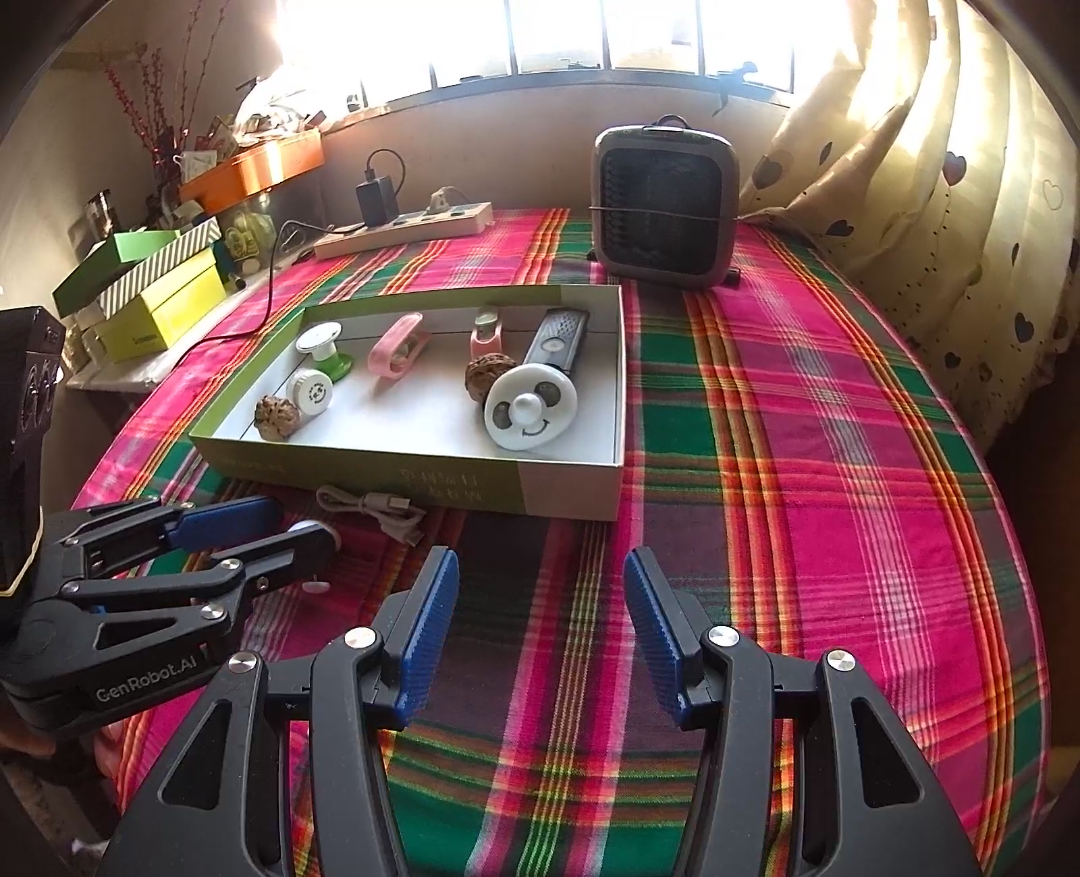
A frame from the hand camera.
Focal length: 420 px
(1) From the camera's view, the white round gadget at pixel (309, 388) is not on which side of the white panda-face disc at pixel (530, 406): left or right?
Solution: right
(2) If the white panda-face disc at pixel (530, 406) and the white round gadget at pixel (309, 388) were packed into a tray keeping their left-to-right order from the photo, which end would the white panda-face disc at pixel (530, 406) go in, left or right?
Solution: right
